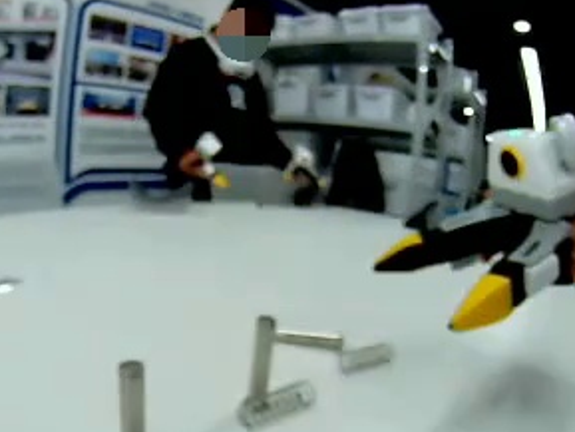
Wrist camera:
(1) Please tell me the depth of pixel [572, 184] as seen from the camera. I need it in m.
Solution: Approx. 0.272 m.
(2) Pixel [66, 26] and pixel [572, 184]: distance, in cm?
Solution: Approx. 235.8 cm.
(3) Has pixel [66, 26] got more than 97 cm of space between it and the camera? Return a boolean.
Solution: True
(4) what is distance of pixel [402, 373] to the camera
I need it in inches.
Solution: Approx. 12.2 in.
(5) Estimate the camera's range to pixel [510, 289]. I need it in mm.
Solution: Approx. 228 mm.
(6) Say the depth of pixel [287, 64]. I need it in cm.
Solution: Approx. 312.9 cm.
